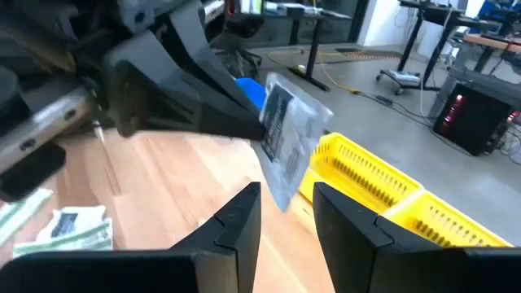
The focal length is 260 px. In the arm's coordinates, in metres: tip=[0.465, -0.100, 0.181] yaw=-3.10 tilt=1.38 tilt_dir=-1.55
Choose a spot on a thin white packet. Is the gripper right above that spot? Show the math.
Thin white packet: at (295, 116)
Where the gripper would land: (291, 191)
Error right in the picture ≈ 0.000 m
Error up in the picture ≈ 0.018 m
Picture right, in the arm's axes = (cos(yaw), sin(yaw)) = (cos(-3.10), sin(-3.10)) = (-0.999, -0.042)
Picture up, in the arm's axes = (-sin(yaw), cos(yaw)) = (0.042, -0.999)
Move = error right × picture right + error up × picture up = 0.000 × (-0.999, -0.042) + 0.018 × (0.042, -0.999) = (0.001, -0.018) m
Goal = tip + move = (0.465, -0.100) + (0.001, -0.018) = (0.466, -0.118) m
Length of the move = √(0.001² + (-0.018)²) = 0.018 m
Lined up (within 0.02 m)? 0.018 < 0.02, so yes
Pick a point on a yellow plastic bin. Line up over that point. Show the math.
Yellow plastic bin: at (346, 167)
Where the gripper would land: (291, 191)
Error right in the picture ≈ 0.131 m
Error up in the picture ≈ 0.257 m
Picture right, in the arm's axes = (cos(yaw), sin(yaw)) = (cos(-3.10), sin(-3.10)) = (-0.999, -0.042)
Picture up, in the arm's axes = (-sin(yaw), cos(yaw)) = (0.042, -0.999)
Move = error right × picture right + error up × picture up = 0.131 × (-0.999, -0.042) + 0.257 × (0.042, -0.999) = (-0.120, -0.262) m
Goal = tip + move = (0.465, -0.100) + (-0.120, -0.262) = (0.345, -0.362) m
Length of the move = √((-0.120)² + (-0.262)²) = 0.288 m
Lined up already (within 0.02 m)? 0.288 ≥ 0.02, so no
